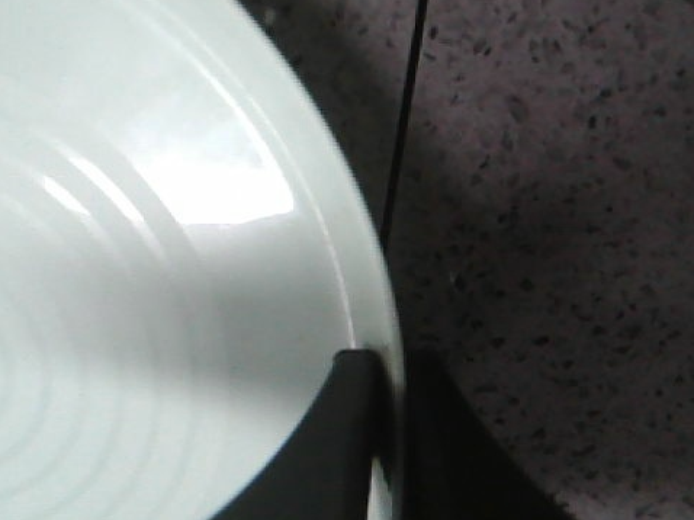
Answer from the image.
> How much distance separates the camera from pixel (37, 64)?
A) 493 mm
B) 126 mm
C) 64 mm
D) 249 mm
B)
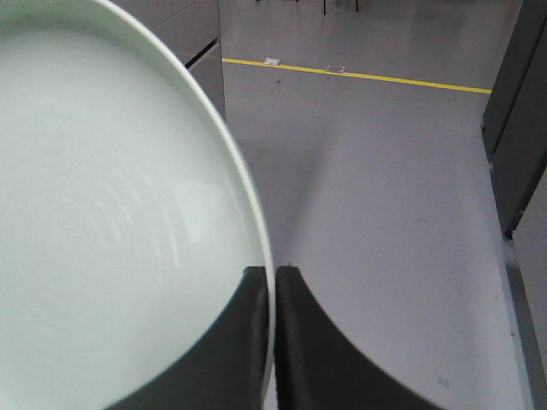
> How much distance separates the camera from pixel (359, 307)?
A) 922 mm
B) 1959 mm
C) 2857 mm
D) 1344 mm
D)
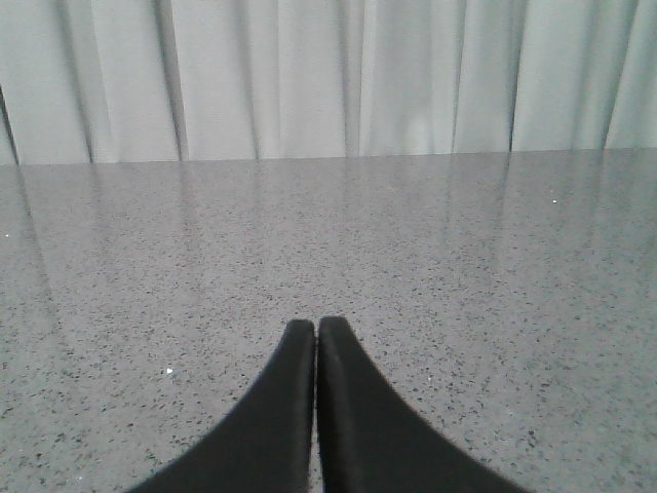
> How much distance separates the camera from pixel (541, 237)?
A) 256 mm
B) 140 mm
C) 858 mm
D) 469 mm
D)
